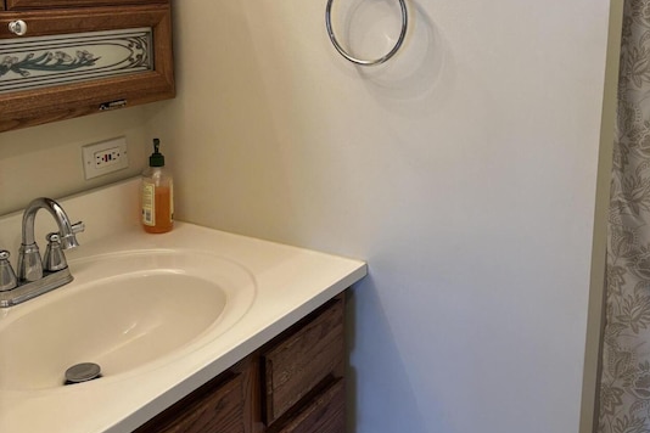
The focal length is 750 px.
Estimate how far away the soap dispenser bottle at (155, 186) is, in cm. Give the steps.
Edge pixels: (157, 137), (157, 234)
Actual span ≈ 21.2 cm
Span in the image = 234 - 137 = 97 px
Distance = focal length · actual span / span in the image = 750 · 21.2 / 97 = 163.9 cm
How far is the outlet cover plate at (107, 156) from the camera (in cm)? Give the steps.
Edge pixels: (82, 163), (127, 153)
Actual span ≈ 10.2 cm
Span in the image = √((127 - 82)² + (163 - 153)²) = 46 px
Distance = focal length · actual span / span in the image = 750 · 10.2 / 46 = 166.3 cm
